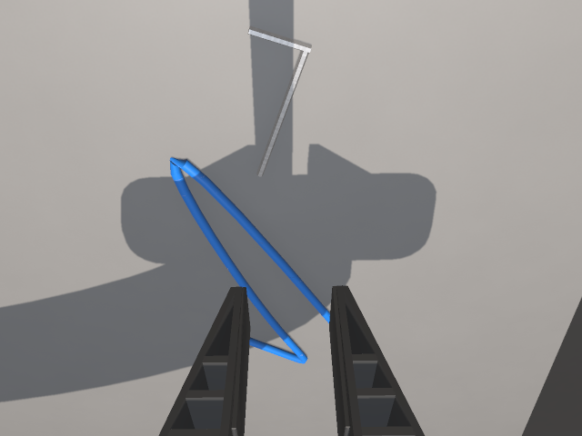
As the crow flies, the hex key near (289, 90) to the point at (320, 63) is 0.6 inches.
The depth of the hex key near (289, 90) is 7.8 inches.
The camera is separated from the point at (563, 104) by 8.2 inches.
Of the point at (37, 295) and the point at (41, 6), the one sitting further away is the point at (37, 295).
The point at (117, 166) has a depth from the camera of 8.9 inches.
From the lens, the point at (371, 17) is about 7.2 inches away.
